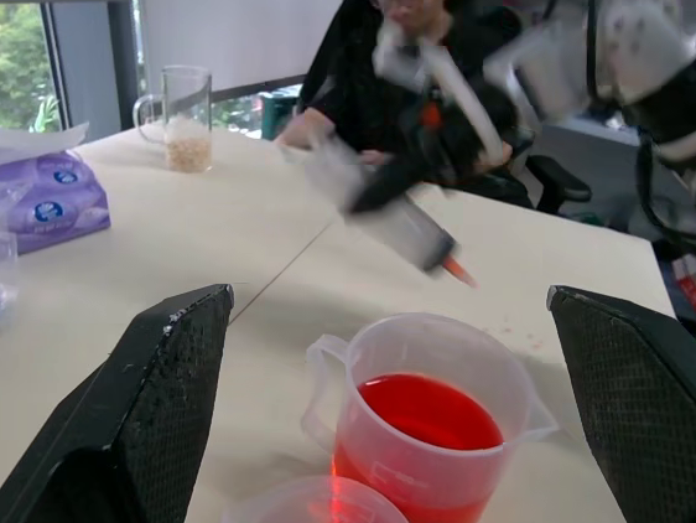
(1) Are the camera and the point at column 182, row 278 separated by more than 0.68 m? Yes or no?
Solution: No
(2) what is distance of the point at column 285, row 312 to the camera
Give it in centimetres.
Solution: 41.0 cm
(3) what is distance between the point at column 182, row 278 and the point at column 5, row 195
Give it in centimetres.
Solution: 14.8 cm
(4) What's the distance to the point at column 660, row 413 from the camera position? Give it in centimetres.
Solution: 6.7 cm
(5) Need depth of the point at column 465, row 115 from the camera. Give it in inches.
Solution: 11.5 in
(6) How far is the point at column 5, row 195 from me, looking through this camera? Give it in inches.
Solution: 14.3 in
